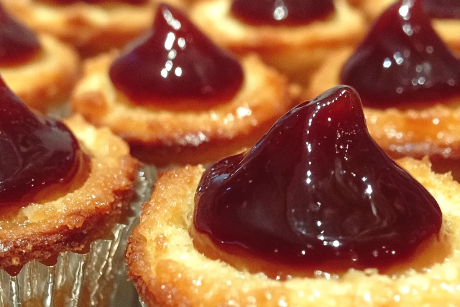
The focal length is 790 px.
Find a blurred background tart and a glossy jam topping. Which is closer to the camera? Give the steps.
Blurred background tart: pixel (180, 94), depth ~ 21.3 cm
Glossy jam topping: pixel (317, 194), depth ~ 15.8 cm
Depths: 15.8 < 21.3
Answer: glossy jam topping
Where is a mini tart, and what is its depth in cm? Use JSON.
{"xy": [182, 119], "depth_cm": 21.1}
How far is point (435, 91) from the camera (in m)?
0.202
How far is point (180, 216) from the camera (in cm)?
17.2
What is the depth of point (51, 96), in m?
0.238
